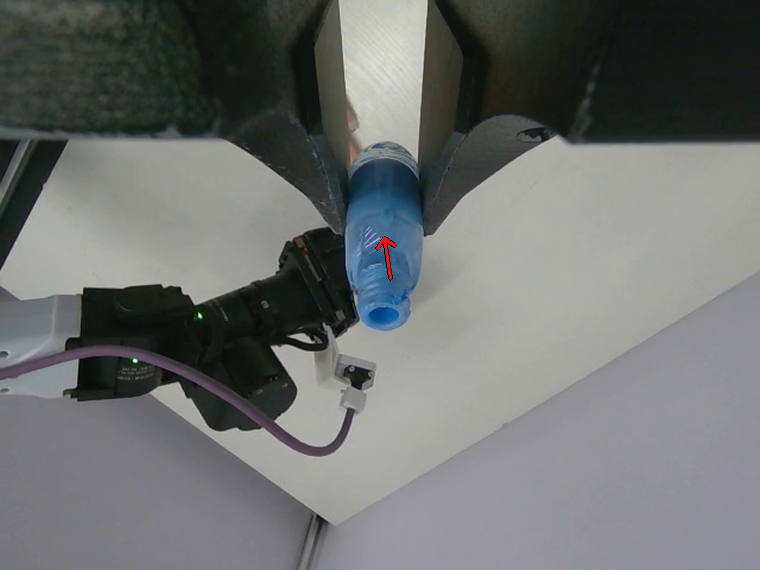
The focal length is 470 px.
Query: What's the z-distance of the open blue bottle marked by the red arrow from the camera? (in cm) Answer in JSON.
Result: {"result_cm": 10.8}
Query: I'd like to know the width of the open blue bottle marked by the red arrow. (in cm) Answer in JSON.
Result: {"result_cm": 1.9}
